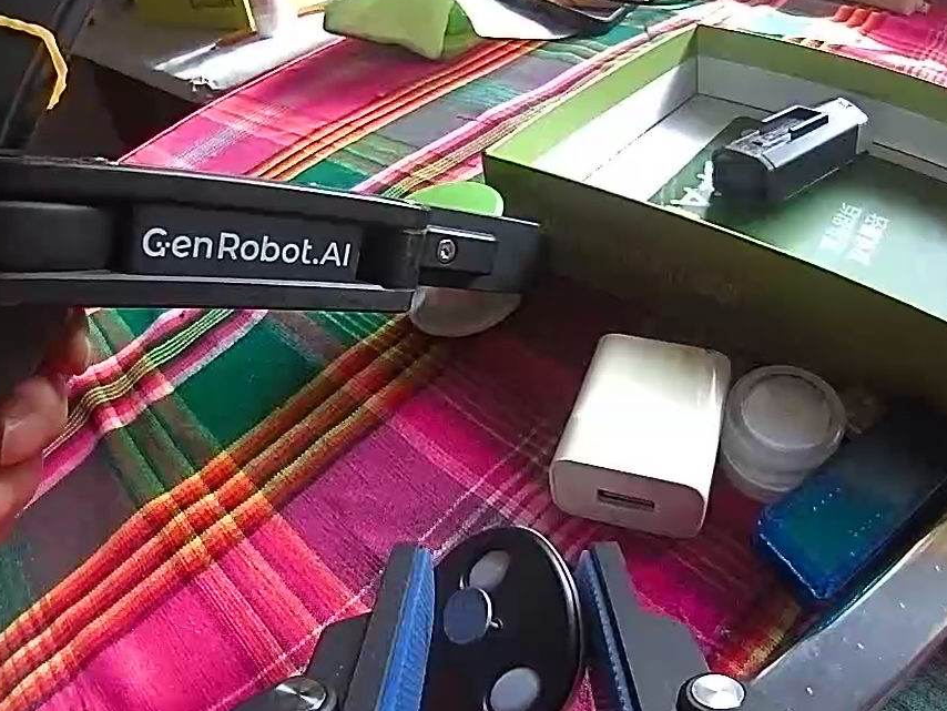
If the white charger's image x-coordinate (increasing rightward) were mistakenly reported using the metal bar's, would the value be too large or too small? too large
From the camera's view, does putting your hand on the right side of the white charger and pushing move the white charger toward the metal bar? no
